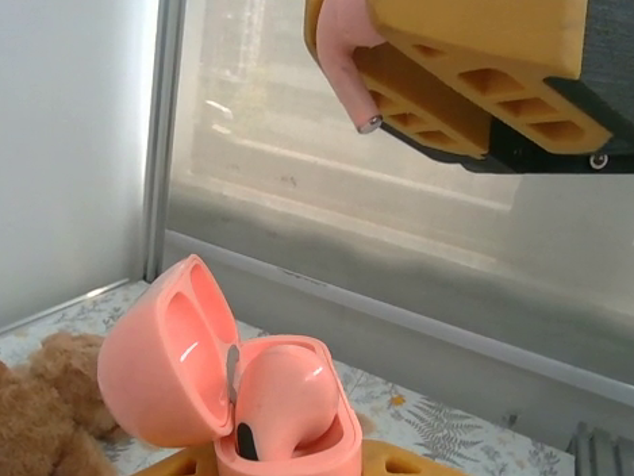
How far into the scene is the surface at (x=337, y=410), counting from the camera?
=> Roughly 7.8 cm.
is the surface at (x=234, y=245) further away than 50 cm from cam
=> yes
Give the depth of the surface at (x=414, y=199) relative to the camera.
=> Approximately 81.1 cm.
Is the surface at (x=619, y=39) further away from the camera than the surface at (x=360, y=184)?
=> no
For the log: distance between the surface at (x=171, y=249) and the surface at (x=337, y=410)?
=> I'd say 94.3 cm.
